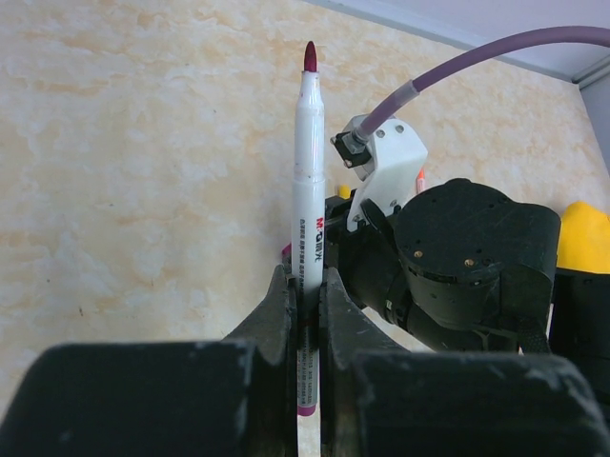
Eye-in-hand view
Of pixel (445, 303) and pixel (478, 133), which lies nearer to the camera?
pixel (445, 303)
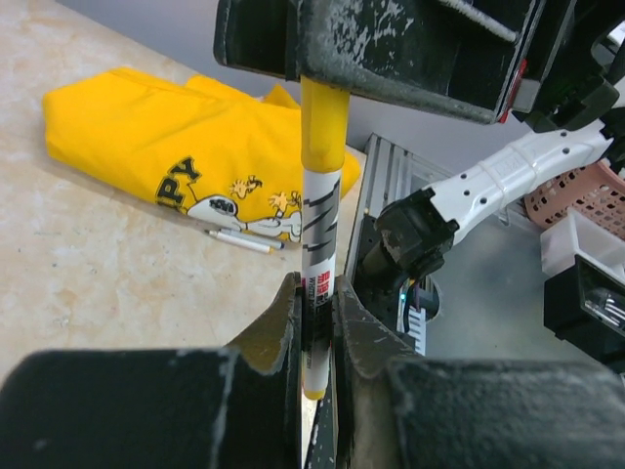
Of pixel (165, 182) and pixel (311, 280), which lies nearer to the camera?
pixel (311, 280)
